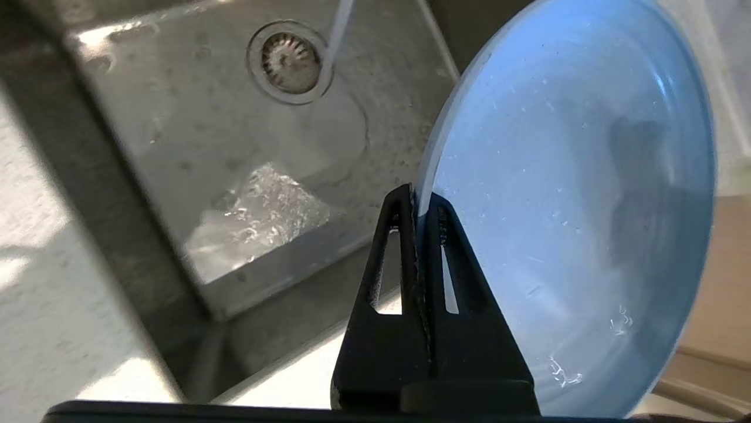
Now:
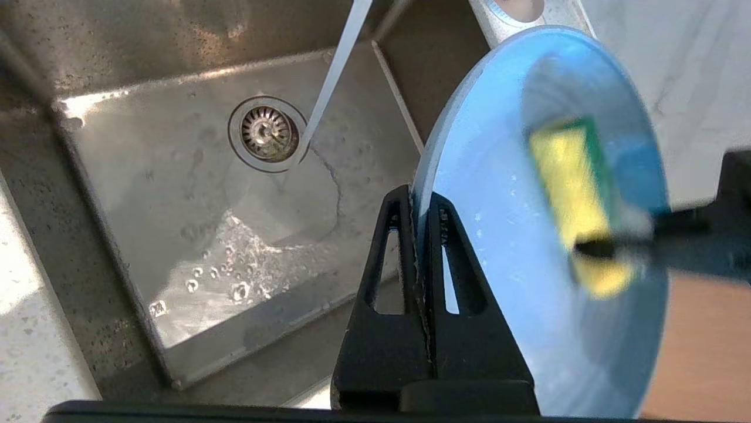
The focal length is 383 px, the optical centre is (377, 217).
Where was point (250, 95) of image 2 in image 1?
[268, 20]
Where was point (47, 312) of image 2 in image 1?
[81, 245]
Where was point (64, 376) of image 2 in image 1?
[105, 307]
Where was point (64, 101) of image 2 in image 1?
[77, 35]
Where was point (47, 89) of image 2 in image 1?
[56, 21]
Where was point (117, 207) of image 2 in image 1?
[142, 144]
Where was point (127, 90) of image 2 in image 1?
[139, 20]
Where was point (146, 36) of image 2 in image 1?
out of view
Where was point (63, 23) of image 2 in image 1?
out of view
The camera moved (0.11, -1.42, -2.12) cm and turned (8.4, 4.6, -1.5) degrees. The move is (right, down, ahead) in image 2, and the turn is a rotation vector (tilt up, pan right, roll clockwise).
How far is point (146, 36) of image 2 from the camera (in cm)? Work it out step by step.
Same point in image 1: out of view, so can't triangulate
Depth by eye ≈ 39.4 cm
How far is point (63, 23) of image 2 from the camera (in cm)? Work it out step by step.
Same point in image 1: out of view, so can't triangulate
Depth by eye ≈ 33.5 cm
